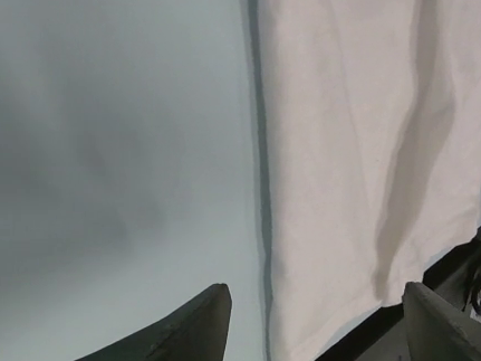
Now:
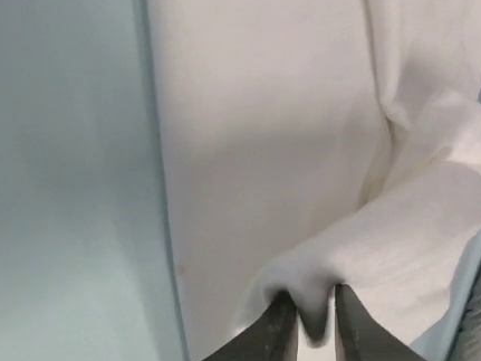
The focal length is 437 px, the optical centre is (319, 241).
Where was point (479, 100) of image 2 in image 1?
out of view
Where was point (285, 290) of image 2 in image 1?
on the gripper
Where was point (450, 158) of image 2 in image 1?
out of view
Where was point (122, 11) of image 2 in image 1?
out of view
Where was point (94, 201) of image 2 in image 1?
out of view
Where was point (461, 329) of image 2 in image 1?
out of view
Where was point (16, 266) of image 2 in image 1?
out of view
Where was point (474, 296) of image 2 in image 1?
out of view
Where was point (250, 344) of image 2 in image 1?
on the gripper
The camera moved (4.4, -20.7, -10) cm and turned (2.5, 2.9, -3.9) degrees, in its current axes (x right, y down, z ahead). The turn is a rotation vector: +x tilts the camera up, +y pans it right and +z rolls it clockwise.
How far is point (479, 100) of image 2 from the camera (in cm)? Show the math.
Match in image 1: out of view, so can't triangulate
Depth by eye ≈ 29.3 cm
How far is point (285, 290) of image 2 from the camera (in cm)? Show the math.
Match in image 1: it moves with the camera, so can't triangulate
Depth by eye ≈ 13.4 cm
